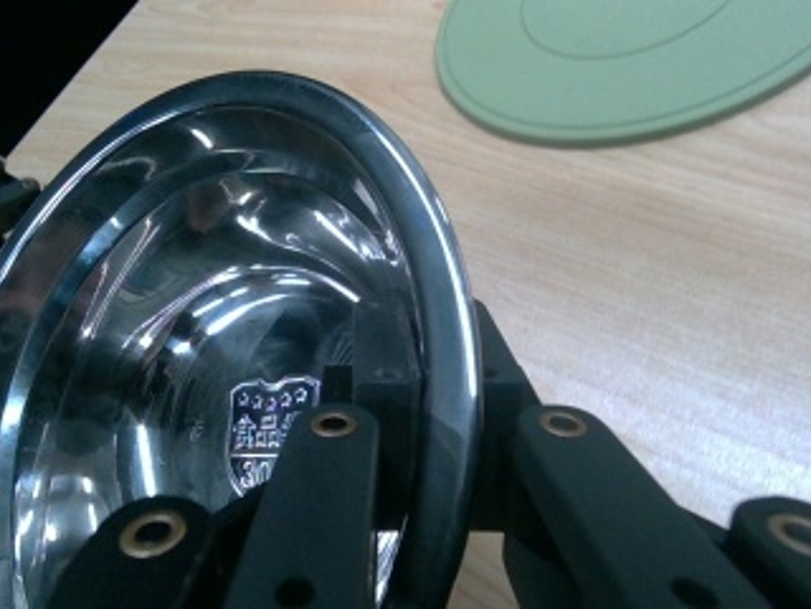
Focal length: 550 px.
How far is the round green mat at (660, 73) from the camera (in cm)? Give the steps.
Real size ≈ 13.2 cm
Edge pixels: (437, 73), (809, 73)
Apparent size = 809 - 437 = 372 px
Depth = focal length * real size / apparent size = 550 * 13.2 / 372 = 19.5 cm
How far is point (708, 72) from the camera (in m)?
0.182
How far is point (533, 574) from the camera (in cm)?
6.9
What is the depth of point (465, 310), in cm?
8.0
